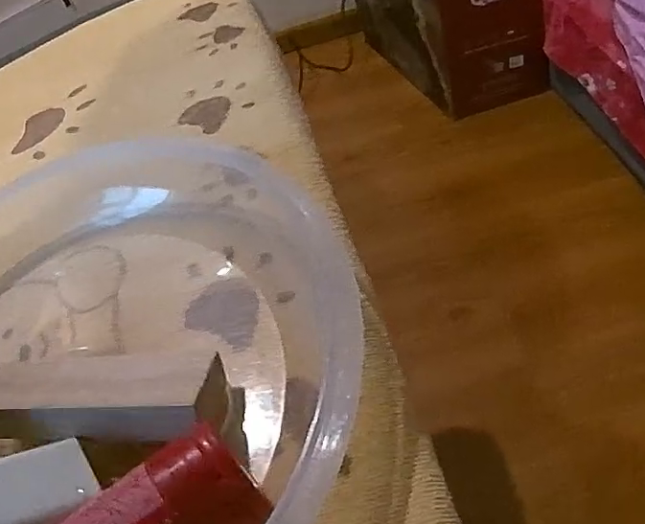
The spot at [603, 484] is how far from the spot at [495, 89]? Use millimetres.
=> ~934 millimetres
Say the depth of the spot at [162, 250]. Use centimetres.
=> ~24.7 centimetres
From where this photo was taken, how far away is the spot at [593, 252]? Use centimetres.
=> ~105.1 centimetres
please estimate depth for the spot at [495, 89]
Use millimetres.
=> ~1351 millimetres
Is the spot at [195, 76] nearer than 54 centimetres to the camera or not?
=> Yes
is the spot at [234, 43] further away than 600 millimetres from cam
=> No
